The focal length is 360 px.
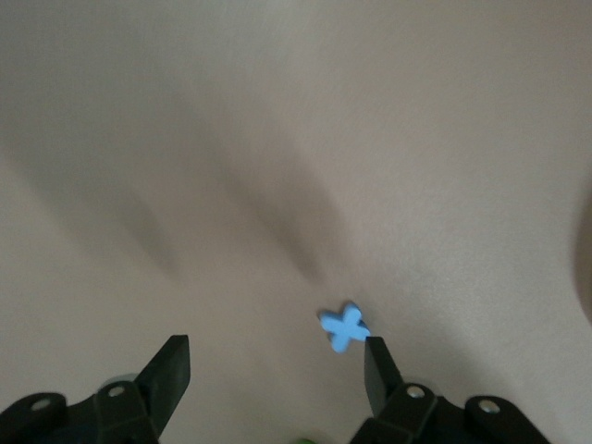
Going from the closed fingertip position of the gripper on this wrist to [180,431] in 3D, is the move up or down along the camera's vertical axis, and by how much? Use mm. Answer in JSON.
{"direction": "down", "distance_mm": 75}

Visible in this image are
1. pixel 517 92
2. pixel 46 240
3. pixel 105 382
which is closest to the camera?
pixel 517 92

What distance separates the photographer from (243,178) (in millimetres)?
198

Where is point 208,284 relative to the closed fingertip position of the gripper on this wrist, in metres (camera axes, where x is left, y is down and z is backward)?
(0.043, -0.028, -0.048)

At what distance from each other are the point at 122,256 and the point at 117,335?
5.2 cm

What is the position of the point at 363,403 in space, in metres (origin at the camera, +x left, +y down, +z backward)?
(-0.041, 0.115, -0.230)

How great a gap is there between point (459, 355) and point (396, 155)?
13.0 cm

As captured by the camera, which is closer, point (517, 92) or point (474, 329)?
point (517, 92)

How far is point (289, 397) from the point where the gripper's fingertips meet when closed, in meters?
0.08

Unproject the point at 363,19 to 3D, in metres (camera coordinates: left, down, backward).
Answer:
(-0.032, -0.104, -0.180)

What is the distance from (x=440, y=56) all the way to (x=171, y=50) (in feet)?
0.46

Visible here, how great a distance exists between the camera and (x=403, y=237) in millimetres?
205

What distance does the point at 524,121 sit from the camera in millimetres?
190

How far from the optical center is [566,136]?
0.19 meters

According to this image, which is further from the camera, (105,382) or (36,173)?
(105,382)

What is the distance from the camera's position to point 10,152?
19.6 centimetres

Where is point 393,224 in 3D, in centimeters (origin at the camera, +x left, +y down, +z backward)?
(-5.4, -0.1, -20.3)

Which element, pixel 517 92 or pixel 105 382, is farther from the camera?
pixel 105 382

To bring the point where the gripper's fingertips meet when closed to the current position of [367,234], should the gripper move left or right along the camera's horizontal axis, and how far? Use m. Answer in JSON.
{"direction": "right", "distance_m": 0.049}

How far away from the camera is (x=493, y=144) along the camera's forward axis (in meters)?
0.19

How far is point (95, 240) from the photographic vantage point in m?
0.21

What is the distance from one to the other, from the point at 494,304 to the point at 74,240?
0.823ft

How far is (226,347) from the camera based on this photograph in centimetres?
22.2

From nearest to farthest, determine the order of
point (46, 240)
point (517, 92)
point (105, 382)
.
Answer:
point (517, 92)
point (46, 240)
point (105, 382)

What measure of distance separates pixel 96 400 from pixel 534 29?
24.5cm

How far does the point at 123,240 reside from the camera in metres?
0.21

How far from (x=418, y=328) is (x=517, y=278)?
0.212 ft
